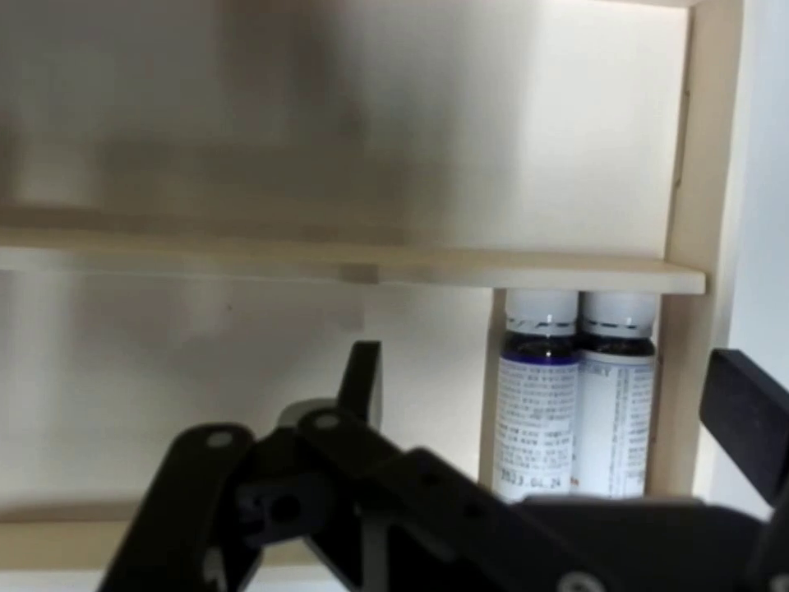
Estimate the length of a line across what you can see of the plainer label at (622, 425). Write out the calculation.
True size ≈ 2.1 cm
Edges: (580, 423), (649, 427)
Size in pixels = √((649 − 580)² + (427 − 423)²) = 69 px
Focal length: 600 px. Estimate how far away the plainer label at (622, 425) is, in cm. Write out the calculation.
Distance = focal length × true size ÷ size in pixels = 600 × 2.1 ÷ 69 = 18.3 cm
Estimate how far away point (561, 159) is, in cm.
18.8
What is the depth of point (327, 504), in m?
0.117
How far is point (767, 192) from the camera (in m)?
0.202
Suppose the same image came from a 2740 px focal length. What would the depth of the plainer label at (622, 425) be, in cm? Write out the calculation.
Distance = focal length × true size ÷ size in pixels = 2740 × 2.1 ÷ 69 = 83.4 cm
